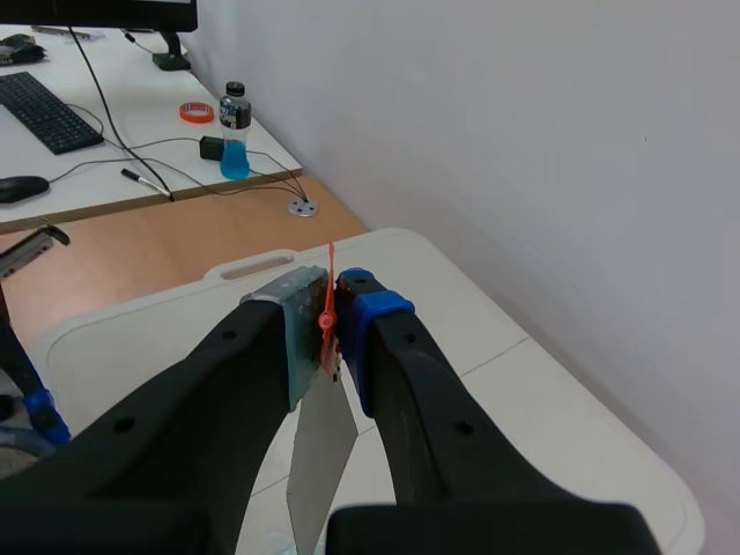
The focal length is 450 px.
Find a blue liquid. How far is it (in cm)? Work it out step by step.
Pixel: (235, 164)
Endpoints: (235, 140), (235, 178)
Apparent span = 178 - 140 = 38 px
Real span ≈ 8.9 cm
Depth = focal length · real span / apparent span = 450 · 8.9 / 38 = 105.4 cm
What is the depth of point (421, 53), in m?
0.780
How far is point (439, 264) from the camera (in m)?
0.698
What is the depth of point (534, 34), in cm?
61.9
